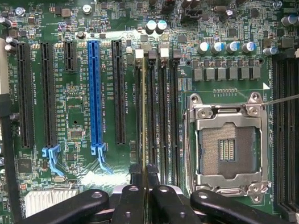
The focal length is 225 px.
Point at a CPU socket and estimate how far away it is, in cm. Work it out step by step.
Pixel: (227, 148)
Endpoints: (187, 149), (267, 147)
Size in the image = sqrt((267 - 187)^2 + (149 - 147)^2) = 80 px
Real size ≈ 7.4 cm
Depth = focal length * real size / size in the image = 225 * 7.4 / 80 = 20.8 cm
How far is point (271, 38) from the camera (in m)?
0.201
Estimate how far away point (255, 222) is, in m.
0.079
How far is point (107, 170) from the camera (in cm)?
18.8
